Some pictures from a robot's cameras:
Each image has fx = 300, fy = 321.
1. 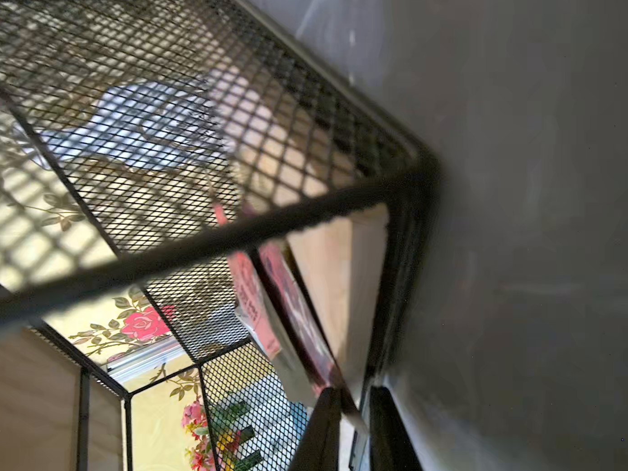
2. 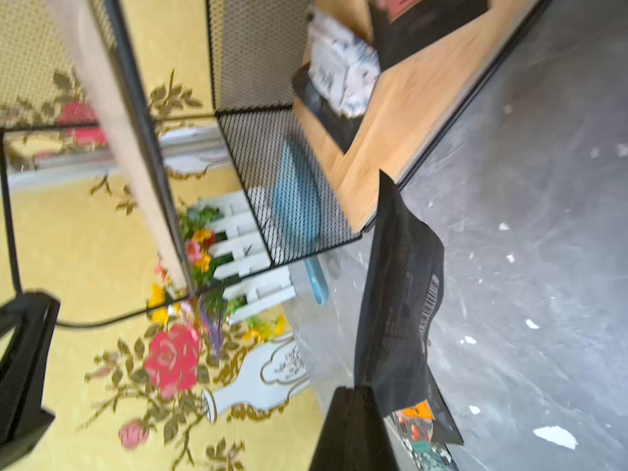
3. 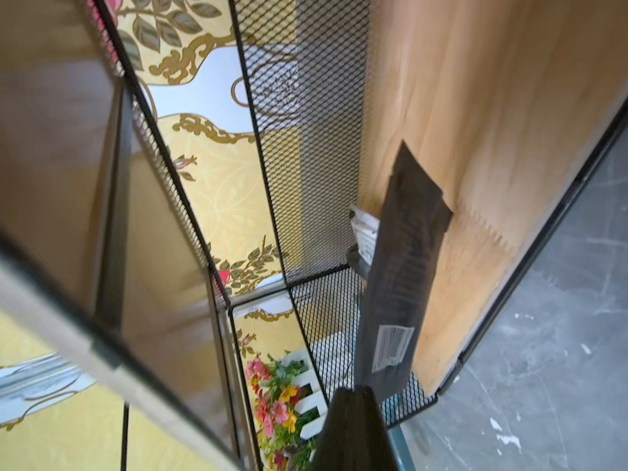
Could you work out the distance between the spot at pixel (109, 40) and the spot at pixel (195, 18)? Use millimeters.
roughly 252mm
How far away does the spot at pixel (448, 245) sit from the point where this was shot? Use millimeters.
roughly 173mm
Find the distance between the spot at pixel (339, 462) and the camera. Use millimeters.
roughly 65mm
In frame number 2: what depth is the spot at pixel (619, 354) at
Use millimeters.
roughly 128mm
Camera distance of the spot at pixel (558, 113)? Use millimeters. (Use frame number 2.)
roughly 124mm
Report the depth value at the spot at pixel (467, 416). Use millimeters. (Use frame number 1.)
roughly 63mm
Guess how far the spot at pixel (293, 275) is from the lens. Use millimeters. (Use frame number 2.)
roughly 551mm
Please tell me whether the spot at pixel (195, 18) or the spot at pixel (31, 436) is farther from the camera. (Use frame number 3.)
the spot at pixel (31, 436)
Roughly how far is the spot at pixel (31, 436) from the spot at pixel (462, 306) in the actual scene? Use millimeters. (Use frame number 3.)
roughly 892mm
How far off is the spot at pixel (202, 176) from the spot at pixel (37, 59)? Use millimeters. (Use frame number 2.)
roughly 338mm
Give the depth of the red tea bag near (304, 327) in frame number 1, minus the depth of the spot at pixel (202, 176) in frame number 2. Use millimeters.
-692mm
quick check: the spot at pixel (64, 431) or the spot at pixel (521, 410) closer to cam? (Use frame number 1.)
the spot at pixel (521, 410)
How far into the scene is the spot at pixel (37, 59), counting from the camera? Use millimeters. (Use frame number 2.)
roughly 507mm
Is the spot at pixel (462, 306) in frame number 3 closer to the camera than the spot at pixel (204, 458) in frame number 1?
yes
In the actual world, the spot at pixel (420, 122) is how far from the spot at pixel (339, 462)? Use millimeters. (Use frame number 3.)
roughly 160mm
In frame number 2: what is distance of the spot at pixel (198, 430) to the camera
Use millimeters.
roughly 631mm
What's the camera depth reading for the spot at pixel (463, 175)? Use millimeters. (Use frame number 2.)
roughly 177mm
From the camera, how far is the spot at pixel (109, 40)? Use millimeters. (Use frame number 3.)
roughly 163mm
